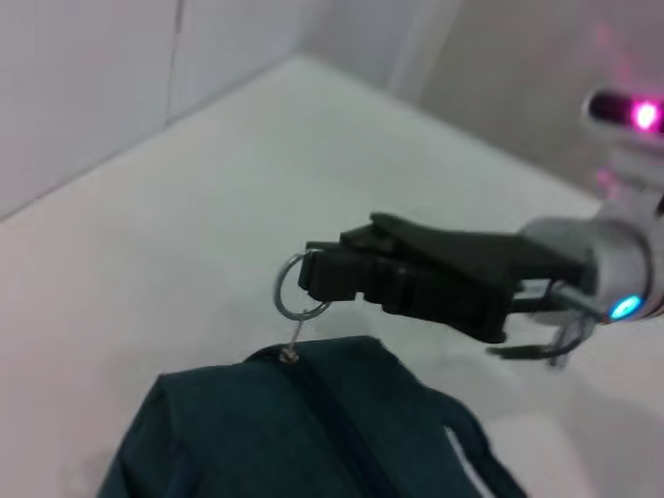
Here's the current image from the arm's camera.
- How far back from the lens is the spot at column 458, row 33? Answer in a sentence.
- The distance between the camera and the spot at column 458, row 33 comes out to 131.5 cm.
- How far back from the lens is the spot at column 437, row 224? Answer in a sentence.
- The distance between the camera and the spot at column 437, row 224 comes out to 62.8 cm.
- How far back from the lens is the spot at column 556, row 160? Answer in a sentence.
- The distance between the camera and the spot at column 556, row 160 comes out to 130.7 cm.
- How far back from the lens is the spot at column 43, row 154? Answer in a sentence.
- The distance between the camera and the spot at column 43, row 154 comes out to 48.1 cm.
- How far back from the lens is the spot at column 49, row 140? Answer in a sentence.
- The distance between the camera and the spot at column 49, row 140 comes out to 47.8 cm.
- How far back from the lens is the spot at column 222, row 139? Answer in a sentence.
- The distance between the camera and the spot at column 222, row 139 comes out to 62.8 cm.
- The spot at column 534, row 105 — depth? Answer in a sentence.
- The z-distance from the camera to the spot at column 534, row 105 is 129.0 cm.
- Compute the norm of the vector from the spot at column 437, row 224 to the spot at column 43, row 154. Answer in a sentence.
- The distance of the spot at column 437, row 224 from the spot at column 43, row 154 is about 35.9 cm.
